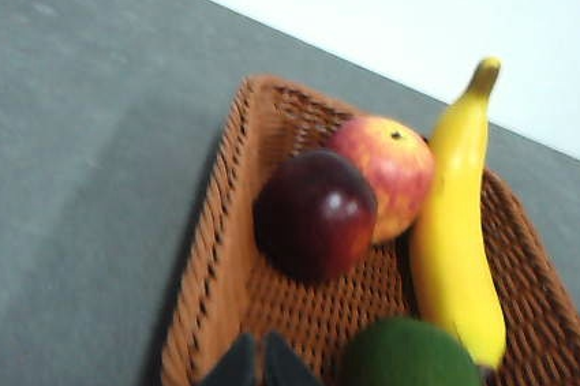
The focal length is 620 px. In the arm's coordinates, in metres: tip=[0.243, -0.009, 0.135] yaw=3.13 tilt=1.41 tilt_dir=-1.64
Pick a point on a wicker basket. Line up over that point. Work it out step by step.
Wicker basket: pixel (210, 285)
Going straight down, the gripper lands: below the image
Error right in the image: about 0.001 m
Error up in the image: about 0.082 m
Image right, in the arm's axes = (cos(yaw), sin(yaw)) = (cos(3.13), sin(3.13)) = (-1.000, 0.012)
Image up, in the arm's axes = (-sin(yaw), cos(yaw)) = (-0.012, -1.000)
Move = error right * image right + error up * image up = 0.001 * (-1.000, 0.012) + 0.082 * (-0.012, -1.000) = (-0.002, -0.082) m
Target = tip + move = (0.243, -0.009) + (-0.002, -0.082) = (0.241, -0.091) m
Distance to move = sqrt((-0.002)^2 + (-0.082)^2) = 0.082 m
Lined up already (within 0.02 m)? 0.082 >= 0.02, so no
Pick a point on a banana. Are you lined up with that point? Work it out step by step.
Banana: pixel (453, 235)
Going straight down, the gripper lands: below the image
Error right in the image: about 0.140 m
Error up in the image: about 0.203 m
Image right, in the arm's axes = (cos(yaw), sin(yaw)) = (cos(3.13), sin(3.13)) = (-1.000, 0.012)
Image up, in the arm's axes = (-sin(yaw), cos(yaw)) = (-0.012, -1.000)
Move = error right * image right + error up * image up = 0.140 * (-1.000, 0.012) + 0.203 * (-0.012, -1.000) = (-0.142, -0.201) m
Target = tip + move = (0.243, -0.009) + (-0.142, -0.201) = (0.101, -0.210) m
Distance to move = sqrt((-0.142)^2 + (-0.201)^2) = 0.246 m
Lined up (within 0.02 m)? 0.246 >= 0.02, so no
